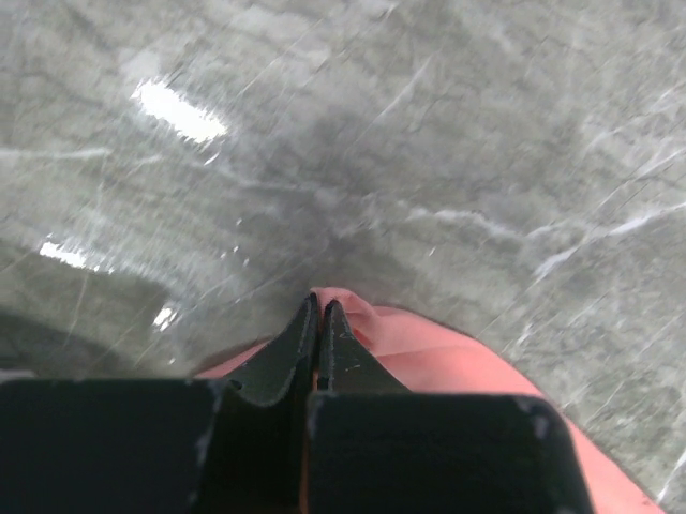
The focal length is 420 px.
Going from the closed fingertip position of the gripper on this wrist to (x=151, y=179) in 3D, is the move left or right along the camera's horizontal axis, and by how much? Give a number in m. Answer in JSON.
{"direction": "left", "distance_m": 0.056}

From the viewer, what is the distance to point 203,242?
5.71 inches

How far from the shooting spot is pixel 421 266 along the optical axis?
164mm

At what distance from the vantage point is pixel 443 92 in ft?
0.494

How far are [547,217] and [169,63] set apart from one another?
15.1 centimetres

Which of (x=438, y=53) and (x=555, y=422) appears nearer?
(x=555, y=422)

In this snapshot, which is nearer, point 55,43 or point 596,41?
point 55,43

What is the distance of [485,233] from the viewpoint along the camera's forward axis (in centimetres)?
16.6

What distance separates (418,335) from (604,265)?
9.0cm

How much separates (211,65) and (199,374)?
10.7cm

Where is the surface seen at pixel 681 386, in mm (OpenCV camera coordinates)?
(170, 63, 208)

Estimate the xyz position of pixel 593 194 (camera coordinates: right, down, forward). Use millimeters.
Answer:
(105, -27, 173)

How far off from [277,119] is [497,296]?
0.112 m

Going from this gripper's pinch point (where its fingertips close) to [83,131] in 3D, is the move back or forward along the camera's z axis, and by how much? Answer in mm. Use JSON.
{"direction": "back", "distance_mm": 19}

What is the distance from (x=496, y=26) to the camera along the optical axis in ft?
0.490

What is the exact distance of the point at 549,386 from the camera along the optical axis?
19.0 cm

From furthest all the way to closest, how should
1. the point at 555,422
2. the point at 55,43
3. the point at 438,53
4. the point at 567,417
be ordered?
the point at 567,417, the point at 438,53, the point at 55,43, the point at 555,422

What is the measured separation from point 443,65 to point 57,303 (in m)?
0.156

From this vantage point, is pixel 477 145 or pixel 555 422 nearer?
pixel 555 422

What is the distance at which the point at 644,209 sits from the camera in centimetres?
18.0

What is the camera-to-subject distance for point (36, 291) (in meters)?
0.137

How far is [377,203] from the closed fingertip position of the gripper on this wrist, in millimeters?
43

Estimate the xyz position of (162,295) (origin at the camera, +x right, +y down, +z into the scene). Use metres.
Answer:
(-0.063, 0.012, 0.146)

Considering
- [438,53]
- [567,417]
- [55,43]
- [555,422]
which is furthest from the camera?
[567,417]

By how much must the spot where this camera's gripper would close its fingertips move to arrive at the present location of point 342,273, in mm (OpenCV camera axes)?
(6, -12, 9)

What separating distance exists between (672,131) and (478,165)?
0.090 m

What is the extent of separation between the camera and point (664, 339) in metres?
0.199
